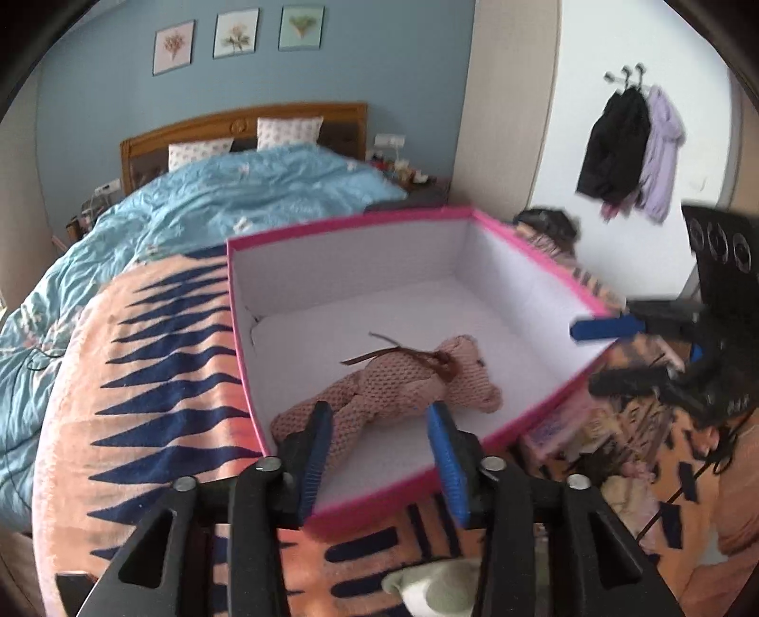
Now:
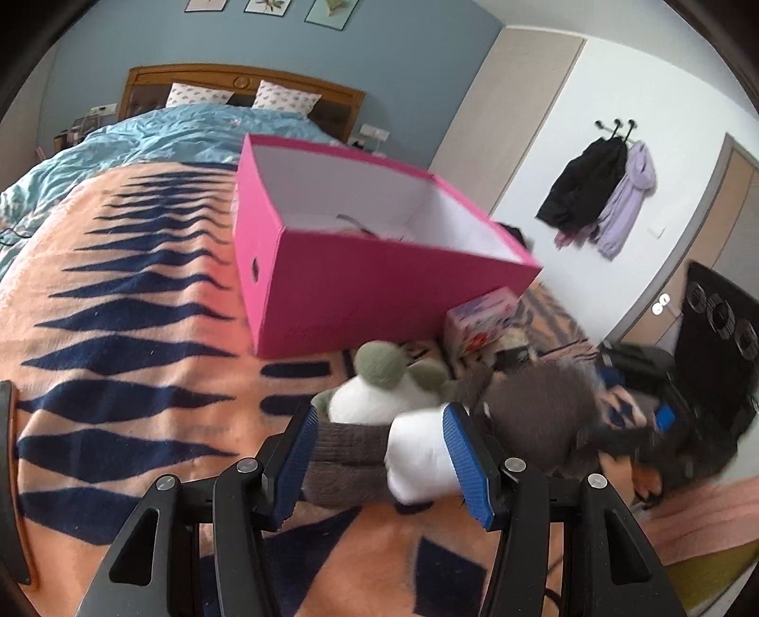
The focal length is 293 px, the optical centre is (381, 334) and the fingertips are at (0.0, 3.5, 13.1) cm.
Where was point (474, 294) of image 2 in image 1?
[549, 407]
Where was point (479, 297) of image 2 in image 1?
[556, 409]
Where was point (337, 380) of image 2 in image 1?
[407, 553]
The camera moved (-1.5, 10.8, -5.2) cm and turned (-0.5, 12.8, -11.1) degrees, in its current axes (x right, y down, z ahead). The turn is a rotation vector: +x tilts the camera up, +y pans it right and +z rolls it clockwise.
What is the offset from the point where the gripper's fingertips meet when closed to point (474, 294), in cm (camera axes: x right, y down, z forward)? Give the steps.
Same point in image 1: (549, 407)
Lens distortion: too large to triangulate
Depth by eye ~ 26.2 cm
Right of the camera ~ 8.7 cm
Down from the camera ~ -3.7 cm
Offset = (right, down, depth) - fingertips = (8.7, -3.7, 26.2) - (0.0, 3.5, 13.1) = (8.7, -7.2, 13.1) cm
Between the fingers? no
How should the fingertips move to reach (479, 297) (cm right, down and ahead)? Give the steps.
Same point in image 1: (556, 409)
Lens distortion: too large to triangulate
Depth by eye ~ 26.4 cm
Right of the camera ~ 9.3 cm
Down from the camera ~ -3.5 cm
Offset = (right, down, depth) - fingertips = (9.3, -3.5, 26.4) - (0.0, 3.5, 13.1) = (9.3, -7.0, 13.3) cm
Between the fingers? no
